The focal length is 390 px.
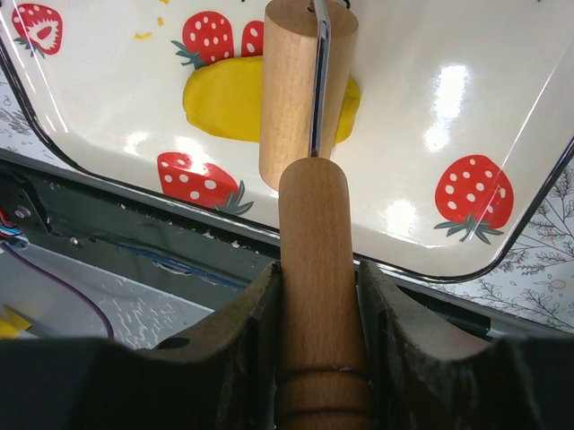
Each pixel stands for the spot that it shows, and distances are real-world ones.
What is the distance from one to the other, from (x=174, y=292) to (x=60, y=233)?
13.7cm

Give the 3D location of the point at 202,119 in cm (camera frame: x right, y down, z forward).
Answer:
(-5.3, -6.1, 25.5)

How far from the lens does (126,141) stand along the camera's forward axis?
307 millimetres

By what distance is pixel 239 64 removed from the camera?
8.84 inches

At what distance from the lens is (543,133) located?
187 millimetres

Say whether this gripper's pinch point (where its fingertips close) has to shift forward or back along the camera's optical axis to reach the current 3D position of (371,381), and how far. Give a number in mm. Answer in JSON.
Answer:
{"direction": "back", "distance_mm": 38}

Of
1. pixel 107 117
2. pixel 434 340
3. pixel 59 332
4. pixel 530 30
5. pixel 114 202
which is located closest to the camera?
pixel 434 340

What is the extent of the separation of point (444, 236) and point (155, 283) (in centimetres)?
31.8

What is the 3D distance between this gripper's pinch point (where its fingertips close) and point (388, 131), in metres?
0.109

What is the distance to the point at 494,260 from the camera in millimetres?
250

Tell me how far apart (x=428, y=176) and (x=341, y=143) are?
0.057 meters

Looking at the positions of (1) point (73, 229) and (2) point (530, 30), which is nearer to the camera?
(2) point (530, 30)

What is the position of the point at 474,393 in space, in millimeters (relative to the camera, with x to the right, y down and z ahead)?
(24, 22, 46)

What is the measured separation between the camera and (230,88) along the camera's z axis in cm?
23.5

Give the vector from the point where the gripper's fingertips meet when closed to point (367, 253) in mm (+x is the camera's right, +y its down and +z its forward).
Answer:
(47, 9, 144)

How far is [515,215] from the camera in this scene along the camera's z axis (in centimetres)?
22.3

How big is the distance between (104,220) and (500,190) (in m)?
0.355

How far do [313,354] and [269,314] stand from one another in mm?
17

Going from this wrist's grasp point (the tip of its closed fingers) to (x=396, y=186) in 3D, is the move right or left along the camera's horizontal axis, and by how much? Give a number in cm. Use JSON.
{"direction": "right", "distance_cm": 5.6}

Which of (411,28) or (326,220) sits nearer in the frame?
(326,220)

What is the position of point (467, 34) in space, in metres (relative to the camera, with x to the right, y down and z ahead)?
(0.084, -0.084, 0.173)

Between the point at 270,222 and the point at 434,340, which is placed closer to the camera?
the point at 434,340

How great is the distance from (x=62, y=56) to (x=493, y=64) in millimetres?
269

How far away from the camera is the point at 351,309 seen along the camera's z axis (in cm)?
12.1

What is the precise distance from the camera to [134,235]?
398mm

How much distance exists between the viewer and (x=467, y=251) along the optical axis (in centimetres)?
25.4

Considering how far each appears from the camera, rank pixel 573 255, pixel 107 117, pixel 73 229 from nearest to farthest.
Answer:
pixel 573 255 < pixel 107 117 < pixel 73 229
